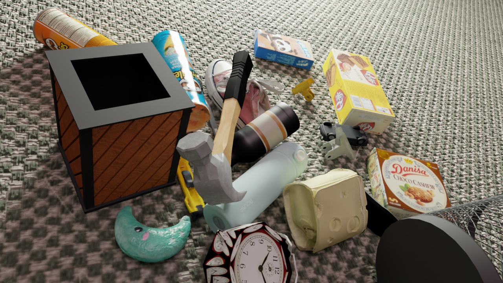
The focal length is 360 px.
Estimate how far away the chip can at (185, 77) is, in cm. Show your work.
Opposite edges: (164, 31), (201, 128)
Real size parallel to the image plane ≈ 20.1 cm
Size in pixels = √((201 − 164)² + (128 − 31)²) = 104 px
Distance = focal length × real size / size in pixels = 360 × 20.1 / 104 = 69.6 cm
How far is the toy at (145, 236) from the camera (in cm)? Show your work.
Opposite edges: (114, 233), (189, 233)
Real size parallel to the image plane ≈ 10.3 cm
Size in pixels = 189 − 114 = 75 px
Distance = focal length × real size / size in pixels = 360 × 10.3 / 75 = 49.4 cm
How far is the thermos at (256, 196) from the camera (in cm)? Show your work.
Opposite edges: (210, 229), (304, 149)
Real size parallel to the image plane ≈ 19.9 cm
Size in pixels = √((304 − 210)² + (229 − 149)²) = 123 px
Distance = focal length × real size / size in pixels = 360 × 19.9 / 123 = 58.2 cm
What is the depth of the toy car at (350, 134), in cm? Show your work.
Opposite edges: (320, 130), (367, 137)
Real size parallel to the image plane ≈ 10.1 cm
Size in pixels = √((367 − 320)² + (137 − 130)²) = 48 px
Distance = focal length × real size / size in pixels = 360 × 10.1 / 48 = 75.8 cm
